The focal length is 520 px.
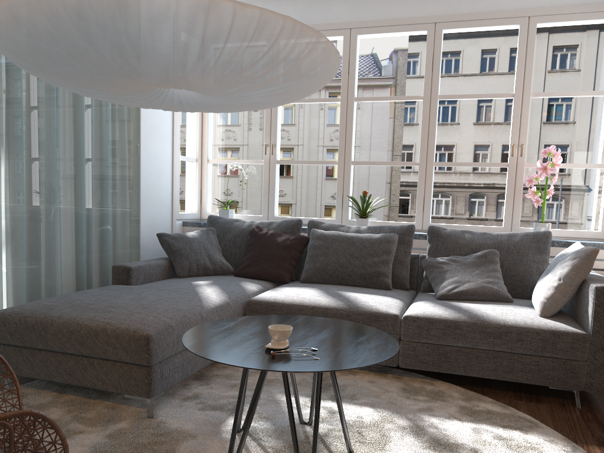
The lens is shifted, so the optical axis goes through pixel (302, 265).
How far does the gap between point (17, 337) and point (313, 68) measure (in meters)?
1.88

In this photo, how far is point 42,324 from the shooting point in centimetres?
249

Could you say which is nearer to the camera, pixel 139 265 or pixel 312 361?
pixel 312 361

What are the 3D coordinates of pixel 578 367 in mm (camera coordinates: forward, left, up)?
(2675, -1420, -523)

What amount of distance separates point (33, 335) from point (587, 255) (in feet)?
9.35

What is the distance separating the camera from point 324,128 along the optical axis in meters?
61.1

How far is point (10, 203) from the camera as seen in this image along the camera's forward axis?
2921 mm

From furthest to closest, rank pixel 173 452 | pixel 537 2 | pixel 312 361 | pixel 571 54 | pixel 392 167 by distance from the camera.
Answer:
pixel 392 167 → pixel 571 54 → pixel 537 2 → pixel 173 452 → pixel 312 361

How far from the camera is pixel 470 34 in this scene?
2127 inches

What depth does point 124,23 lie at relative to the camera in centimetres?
166

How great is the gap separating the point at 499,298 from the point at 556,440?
110 centimetres

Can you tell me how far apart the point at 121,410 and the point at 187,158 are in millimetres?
2794

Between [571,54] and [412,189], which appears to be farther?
[412,189]

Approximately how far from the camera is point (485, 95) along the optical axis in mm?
4100

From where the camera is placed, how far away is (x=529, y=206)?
52.7 m

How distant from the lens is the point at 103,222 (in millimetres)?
3671

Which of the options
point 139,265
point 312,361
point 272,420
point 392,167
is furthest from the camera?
point 392,167

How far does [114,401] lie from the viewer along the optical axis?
2.54m

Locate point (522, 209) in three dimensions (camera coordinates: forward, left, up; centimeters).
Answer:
(5303, -2246, 576)

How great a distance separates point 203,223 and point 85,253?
4.16 feet

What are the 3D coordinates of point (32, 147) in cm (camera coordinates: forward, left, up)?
(304, 157, 69)

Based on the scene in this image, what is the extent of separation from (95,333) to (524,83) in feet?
11.6

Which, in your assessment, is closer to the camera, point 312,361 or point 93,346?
point 312,361
